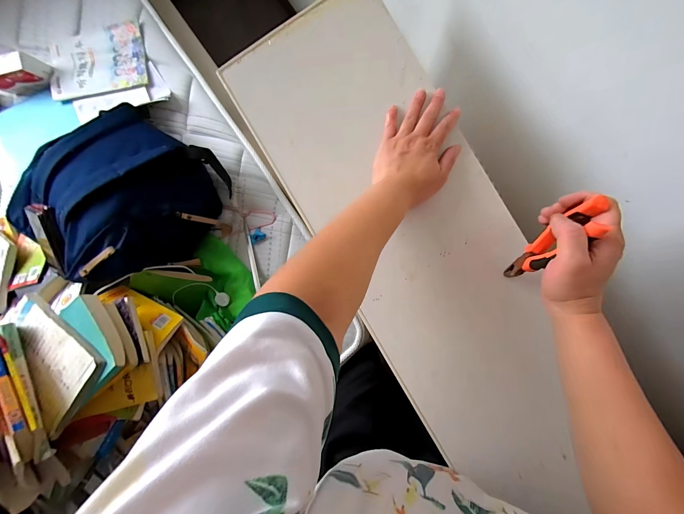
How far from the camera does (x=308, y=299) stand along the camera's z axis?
22.3 cm

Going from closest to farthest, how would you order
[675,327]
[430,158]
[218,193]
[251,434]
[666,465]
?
[251,434] → [666,465] → [430,158] → [675,327] → [218,193]

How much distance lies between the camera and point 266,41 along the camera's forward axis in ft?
1.425

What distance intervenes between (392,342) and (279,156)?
32.6 cm

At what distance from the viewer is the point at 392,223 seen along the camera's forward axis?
1.145 ft

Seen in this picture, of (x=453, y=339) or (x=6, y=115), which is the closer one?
(x=453, y=339)

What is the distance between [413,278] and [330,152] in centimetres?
23.1

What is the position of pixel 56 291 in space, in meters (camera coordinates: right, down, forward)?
(-0.690, 0.084, 0.706)

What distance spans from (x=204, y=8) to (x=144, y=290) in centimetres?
102.9

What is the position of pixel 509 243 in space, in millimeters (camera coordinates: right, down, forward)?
(237, -19, 413)

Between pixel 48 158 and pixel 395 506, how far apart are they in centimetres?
92.0

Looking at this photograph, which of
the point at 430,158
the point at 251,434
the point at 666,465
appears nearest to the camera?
the point at 251,434

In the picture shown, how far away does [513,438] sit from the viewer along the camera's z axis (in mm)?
434

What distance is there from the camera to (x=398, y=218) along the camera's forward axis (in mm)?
360

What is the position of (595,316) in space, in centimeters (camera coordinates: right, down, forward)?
(24.8, 5.9, 28.6)

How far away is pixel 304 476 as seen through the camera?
14.4cm

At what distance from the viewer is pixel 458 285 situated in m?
0.426

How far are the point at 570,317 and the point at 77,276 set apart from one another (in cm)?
84.5

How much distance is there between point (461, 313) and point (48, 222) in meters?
0.850

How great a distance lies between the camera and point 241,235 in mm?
795

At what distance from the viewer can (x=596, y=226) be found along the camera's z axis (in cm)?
26.6

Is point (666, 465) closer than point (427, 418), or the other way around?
point (666, 465)

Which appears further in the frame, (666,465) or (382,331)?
(382,331)
